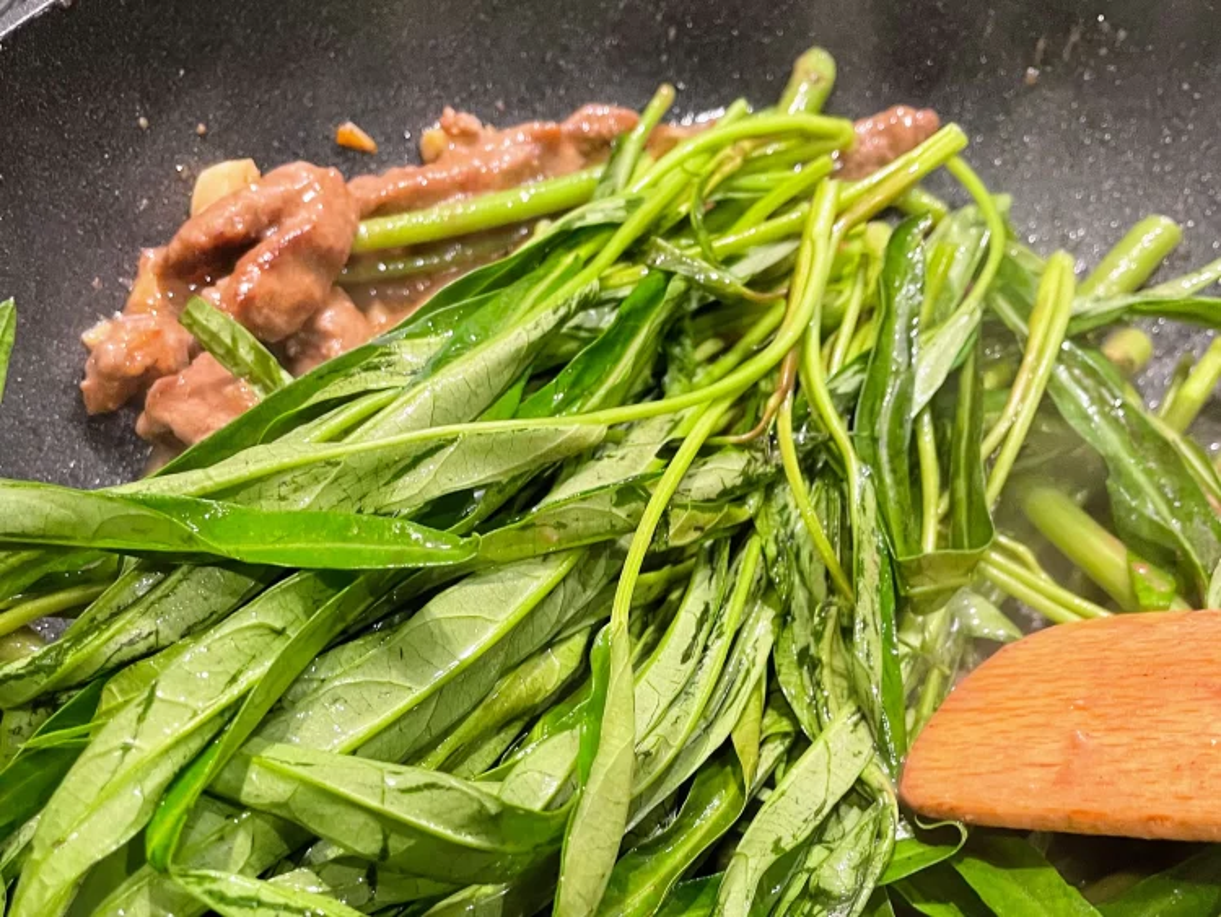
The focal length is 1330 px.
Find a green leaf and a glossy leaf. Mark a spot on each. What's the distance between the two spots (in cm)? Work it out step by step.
Green leaf: at (428, 663), depth: about 22.7 cm
Glossy leaf: at (894, 386), depth: about 27.9 cm
Difference in the image plane: about 10.3 cm
Depth difference = 27.9 - 22.7 = 5.2 cm
Total distance = sqrt(difference in the image plane^2 + depth difference^2) = sqrt(10.3^2 + 5.2^2) = 11.5 cm
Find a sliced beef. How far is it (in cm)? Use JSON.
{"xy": [490, 157], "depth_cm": 32.7}
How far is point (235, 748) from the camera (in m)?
0.213
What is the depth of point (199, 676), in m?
0.218
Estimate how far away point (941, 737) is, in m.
0.266
